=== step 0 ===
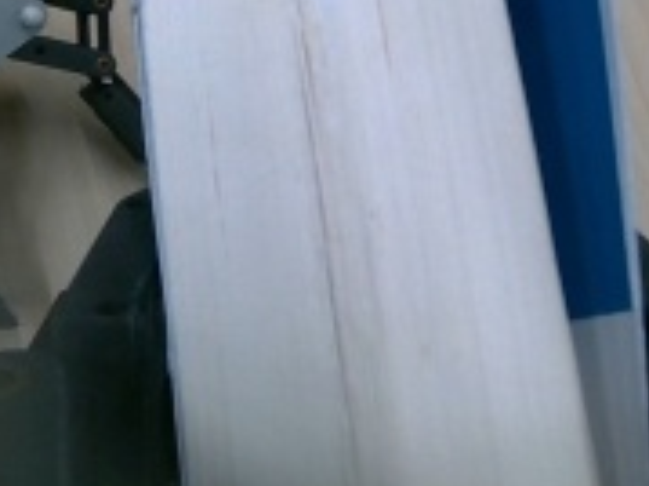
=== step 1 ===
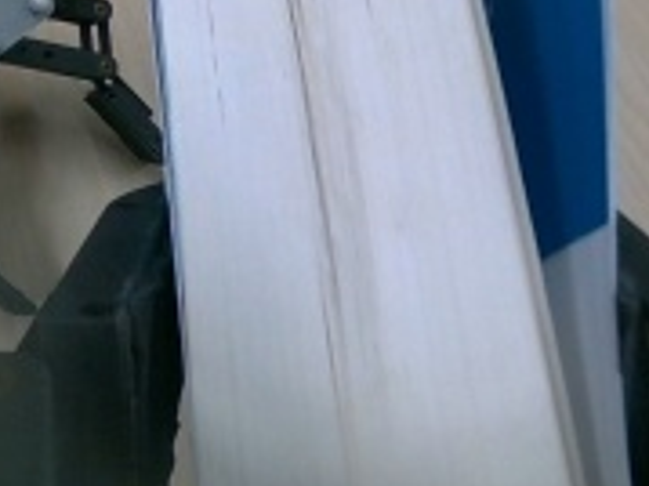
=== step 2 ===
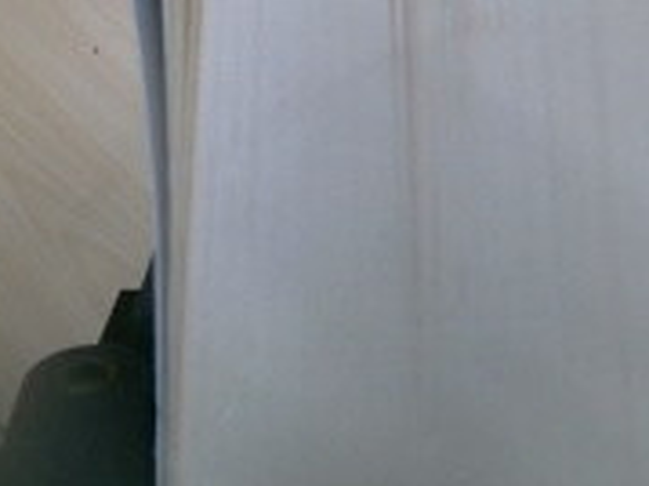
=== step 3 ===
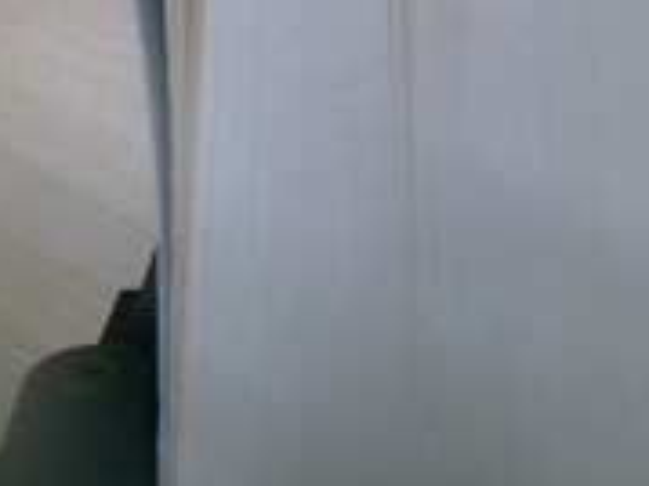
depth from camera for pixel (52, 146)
338 mm.
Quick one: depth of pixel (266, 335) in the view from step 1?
72 mm.
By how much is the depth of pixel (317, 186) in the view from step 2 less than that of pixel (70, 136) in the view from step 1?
279 mm.
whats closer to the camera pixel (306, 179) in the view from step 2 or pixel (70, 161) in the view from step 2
Pixel (306, 179) in the view from step 2.
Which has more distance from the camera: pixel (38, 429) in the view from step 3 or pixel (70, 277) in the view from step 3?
Pixel (70, 277) in the view from step 3.
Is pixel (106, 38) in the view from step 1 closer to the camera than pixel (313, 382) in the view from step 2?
Nope.
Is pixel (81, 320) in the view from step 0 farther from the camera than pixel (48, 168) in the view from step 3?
Nope.
